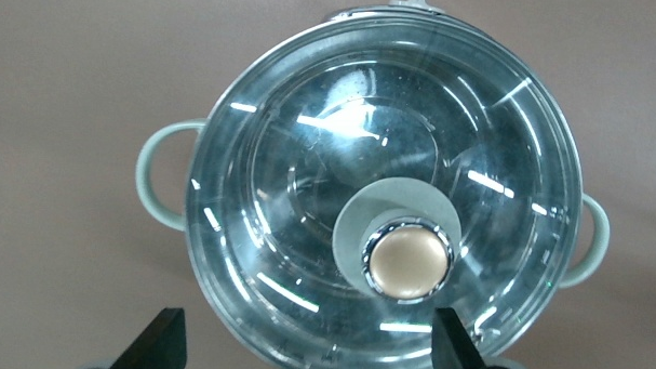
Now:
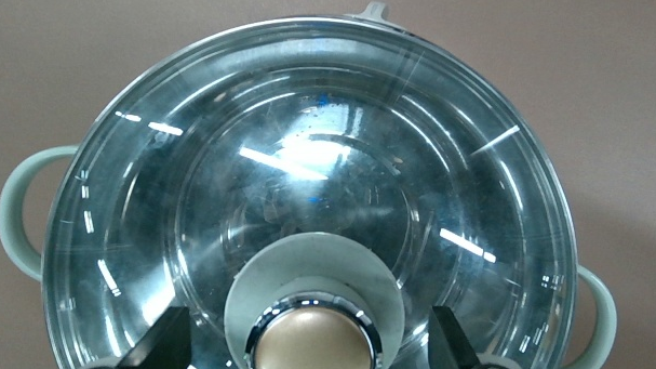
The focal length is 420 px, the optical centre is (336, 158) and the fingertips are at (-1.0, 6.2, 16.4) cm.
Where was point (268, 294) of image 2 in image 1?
[366, 224]
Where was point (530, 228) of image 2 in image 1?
[545, 167]
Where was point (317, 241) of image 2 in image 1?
[398, 183]
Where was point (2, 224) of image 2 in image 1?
[142, 188]
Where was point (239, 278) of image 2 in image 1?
[343, 214]
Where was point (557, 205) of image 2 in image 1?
[568, 145]
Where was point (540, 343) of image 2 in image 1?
[548, 263]
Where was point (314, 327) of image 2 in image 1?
[407, 240]
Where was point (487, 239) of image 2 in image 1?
[507, 178]
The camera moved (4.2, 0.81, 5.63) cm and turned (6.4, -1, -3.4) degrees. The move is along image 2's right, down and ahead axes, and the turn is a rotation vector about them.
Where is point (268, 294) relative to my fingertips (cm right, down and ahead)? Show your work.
Match in image 1: (366, 224)
Lens distortion: small
With the camera's turn undone = (366, 224) rotated by (-6.4, 1, 3.4) degrees = (369, 275)
Parallax in x = 369 − 268 = 101 px
Pixels from centre = 369 − 336 = 33 px
Depth = (focal length × move right − pixels from centre × move ahead) / parallax = (420 × 4.2 − 33 × 5.63) / 101 = (1764 − 185.79) / 101 = 1578.21 / 101 = 15.6 cm
Right of the camera = (x − centre x) × depth / focal length = (268 − 336) × 15.6 / 420 = -2.5 cm
Down from the camera = (y − centre y) × depth / focal length = (294 − 158) × 15.6 / 420 = 5.1 cm
From the fingertips = (right, down, depth) − fingertips = (-2.5, 5.1, 15.6) − (-1.0, 6.2, 16.4) = (-1.5, -1.1, -0.8) cm
Would closing now pinch that exact spot? maybe
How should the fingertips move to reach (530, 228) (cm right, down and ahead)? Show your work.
Match in image 1: (545, 167)
Lens distortion: small, but there's too little parallax to triangulate reliably
Estimated depth ≈ 18.4 cm
Right of the camera = (x − centre x) × depth / focal length = (530 − 336) × 18.4 / 420 = 8.5 cm
Down from the camera = (y − centre y) × depth / focal length = (228 − 158) × 18.4 / 420 = 3.1 cm
From the fingertips = (right, down, depth) − fingertips = (8.5, 3.1, 18.4) − (-1.0, 6.2, 16.4) = (9.5, -3.1, 2.0) cm
Would closing now pinch that exact spot? no
